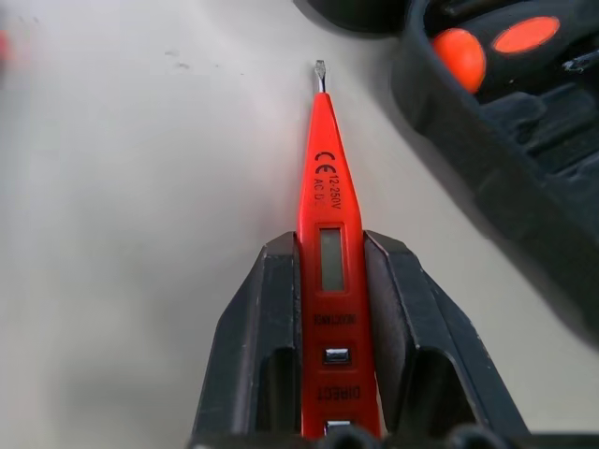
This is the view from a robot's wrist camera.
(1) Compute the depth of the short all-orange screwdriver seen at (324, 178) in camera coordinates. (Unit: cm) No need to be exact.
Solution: 10 cm.
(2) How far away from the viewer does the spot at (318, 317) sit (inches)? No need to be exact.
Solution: 3 in.
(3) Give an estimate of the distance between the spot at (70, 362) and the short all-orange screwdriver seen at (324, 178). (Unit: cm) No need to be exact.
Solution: 8 cm.
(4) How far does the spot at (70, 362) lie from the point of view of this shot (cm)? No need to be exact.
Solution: 9 cm.
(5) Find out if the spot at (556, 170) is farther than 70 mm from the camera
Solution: Yep.
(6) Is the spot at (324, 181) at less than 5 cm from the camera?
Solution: Nope.
